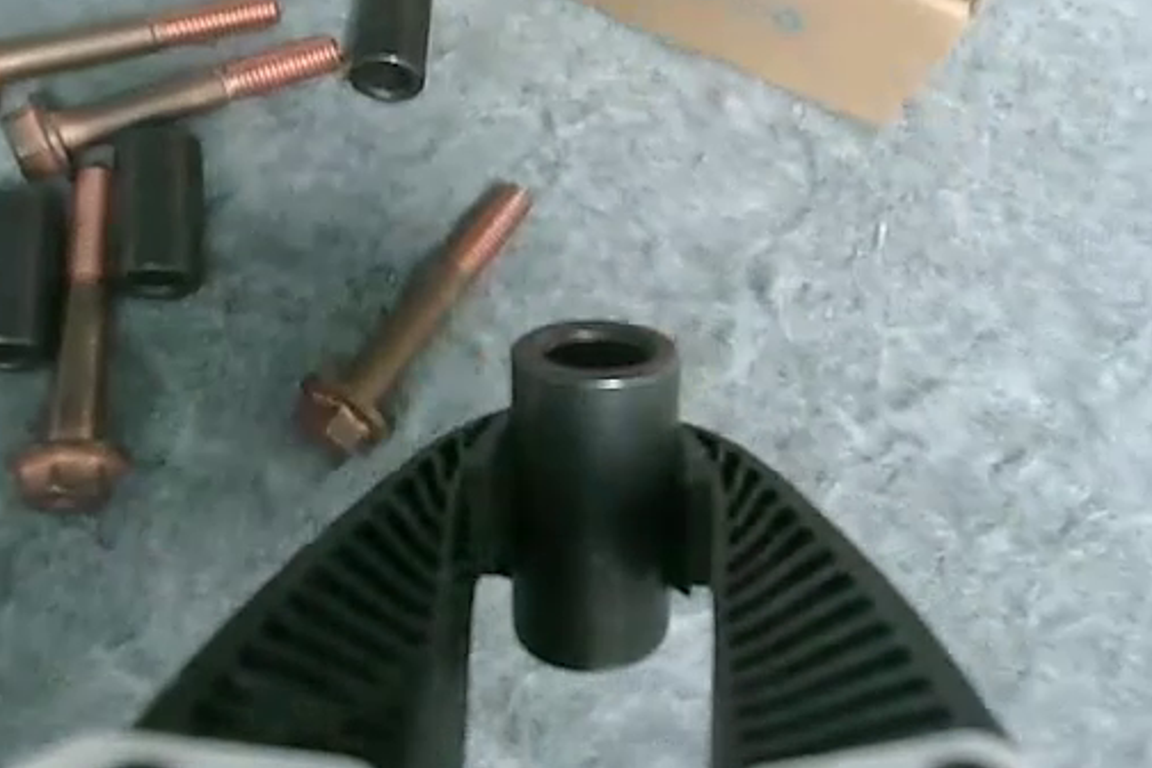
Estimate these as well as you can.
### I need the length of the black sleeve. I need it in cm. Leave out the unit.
4.1

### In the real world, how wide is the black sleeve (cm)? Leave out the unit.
1.9

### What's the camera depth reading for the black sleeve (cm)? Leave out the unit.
11.1

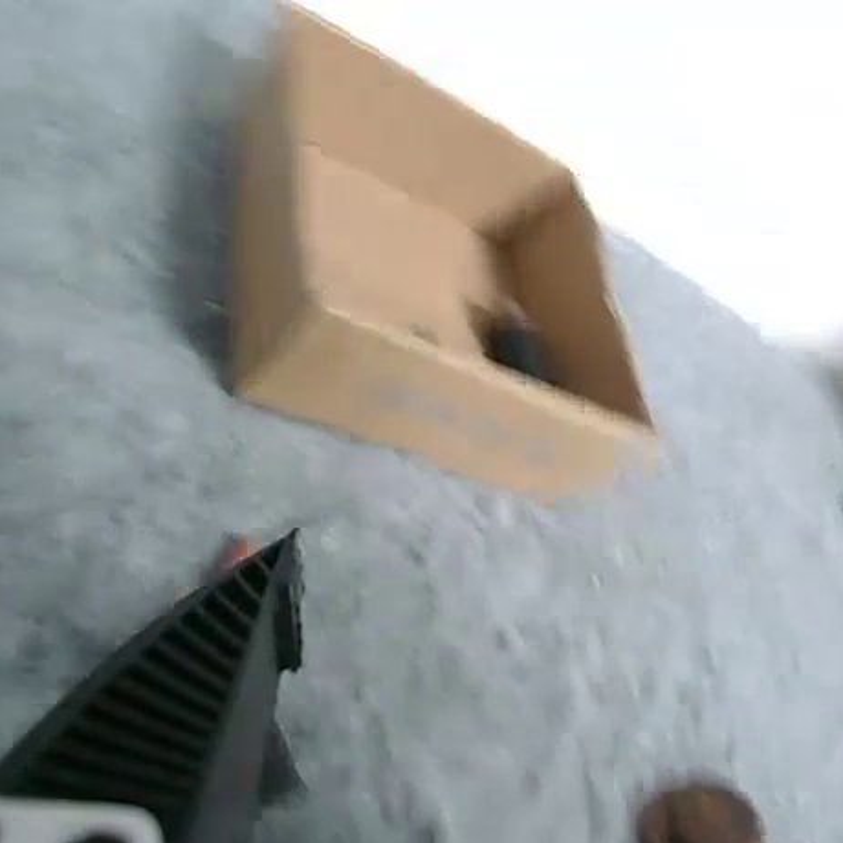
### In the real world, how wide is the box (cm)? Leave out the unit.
16.2

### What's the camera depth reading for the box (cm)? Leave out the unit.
26.3

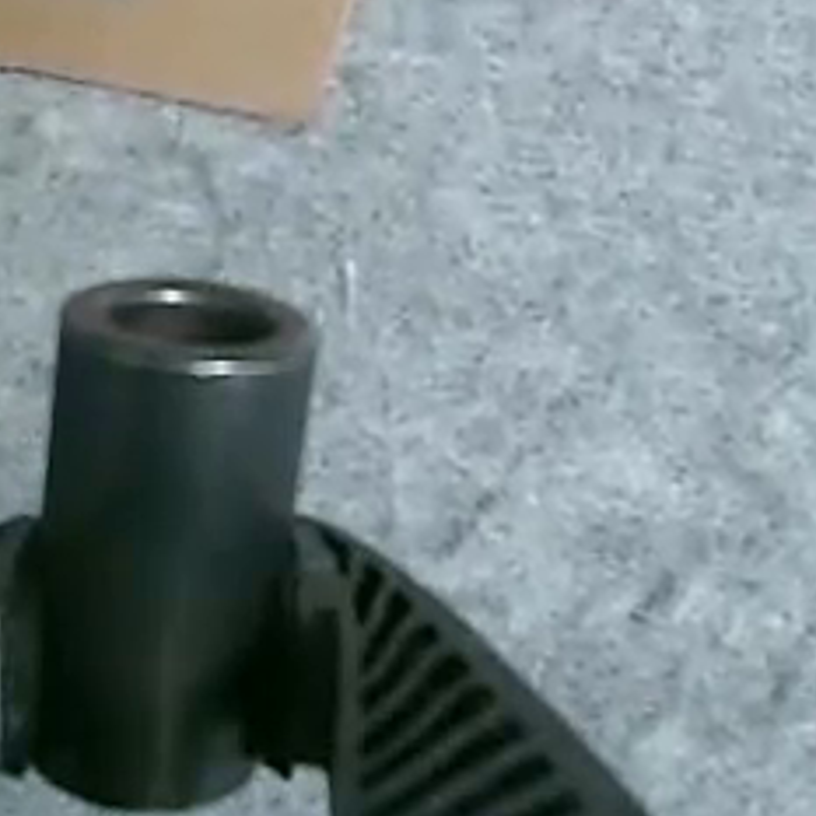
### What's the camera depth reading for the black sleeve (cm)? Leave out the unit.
10.8

